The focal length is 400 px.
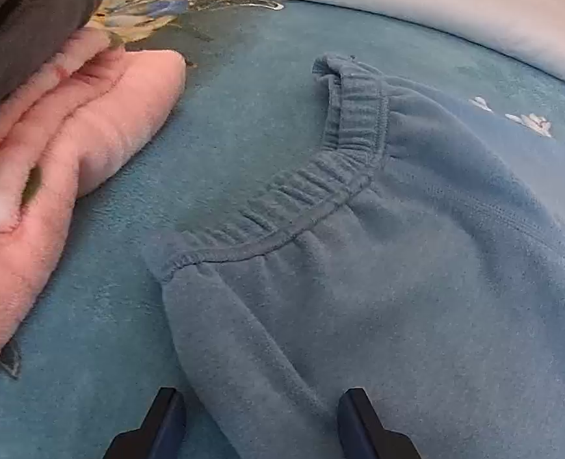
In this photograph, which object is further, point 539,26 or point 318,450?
point 539,26

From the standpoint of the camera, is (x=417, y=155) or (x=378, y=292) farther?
(x=417, y=155)

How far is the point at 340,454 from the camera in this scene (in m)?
0.104

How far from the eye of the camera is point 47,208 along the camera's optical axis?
13.1 centimetres

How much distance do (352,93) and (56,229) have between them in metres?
0.155

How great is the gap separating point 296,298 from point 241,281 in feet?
0.067

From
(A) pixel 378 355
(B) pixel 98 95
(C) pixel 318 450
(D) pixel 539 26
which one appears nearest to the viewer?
(C) pixel 318 450

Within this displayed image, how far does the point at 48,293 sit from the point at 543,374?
19.7cm

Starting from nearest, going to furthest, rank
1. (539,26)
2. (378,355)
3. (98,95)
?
(378,355) < (98,95) < (539,26)

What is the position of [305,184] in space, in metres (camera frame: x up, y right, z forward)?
(0.020, 0.010, 0.173)

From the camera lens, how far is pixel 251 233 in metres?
0.155

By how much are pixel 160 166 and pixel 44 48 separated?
3.33 inches

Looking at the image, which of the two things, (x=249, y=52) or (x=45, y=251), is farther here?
(x=249, y=52)

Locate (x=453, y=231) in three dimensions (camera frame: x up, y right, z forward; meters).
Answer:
(0.001, 0.074, 0.162)

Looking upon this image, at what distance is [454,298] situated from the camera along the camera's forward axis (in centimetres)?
14.2

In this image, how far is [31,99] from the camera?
0.429ft

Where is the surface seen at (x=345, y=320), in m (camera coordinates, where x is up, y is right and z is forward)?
(-0.031, 0.022, 0.134)

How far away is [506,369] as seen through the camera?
4.89 inches

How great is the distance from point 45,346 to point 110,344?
2.7 centimetres

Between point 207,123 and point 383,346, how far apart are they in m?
0.155

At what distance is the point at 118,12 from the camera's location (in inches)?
14.40

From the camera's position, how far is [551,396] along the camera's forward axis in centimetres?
11.7

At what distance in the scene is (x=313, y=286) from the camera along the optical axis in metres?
0.142
